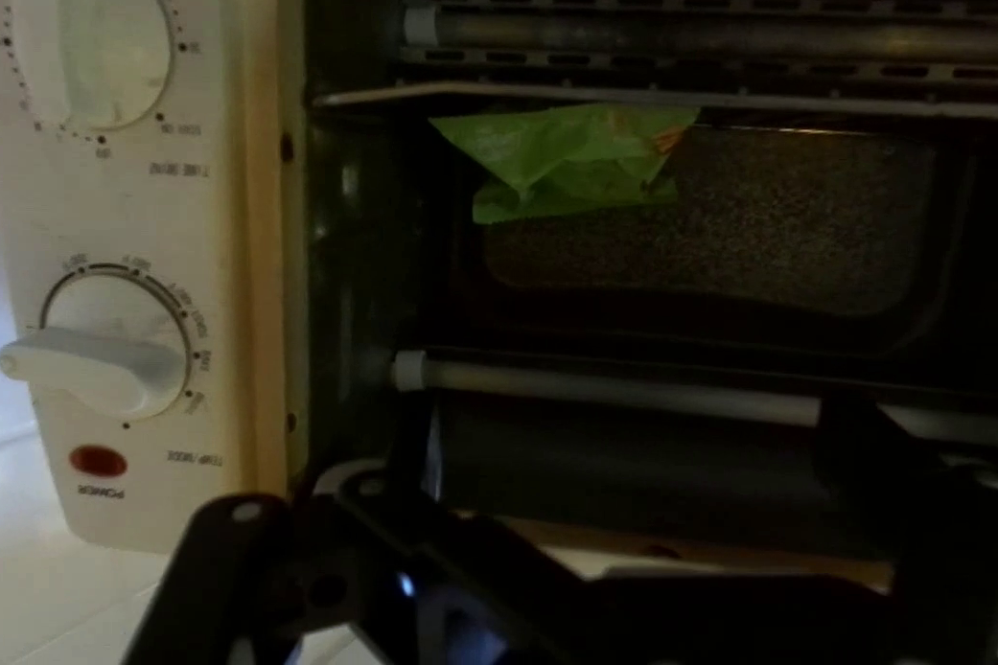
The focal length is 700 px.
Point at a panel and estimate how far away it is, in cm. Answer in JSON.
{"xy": [121, 218], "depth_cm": 17.8}
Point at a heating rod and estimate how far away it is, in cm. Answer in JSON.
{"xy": [610, 384], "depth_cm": 28.1}
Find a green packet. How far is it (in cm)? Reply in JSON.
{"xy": [565, 162], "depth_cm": 24.2}
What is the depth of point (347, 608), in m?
0.115
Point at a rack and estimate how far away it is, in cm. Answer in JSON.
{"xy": [838, 103], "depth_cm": 17.6}
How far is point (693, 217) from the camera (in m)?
0.383
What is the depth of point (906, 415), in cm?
26.5
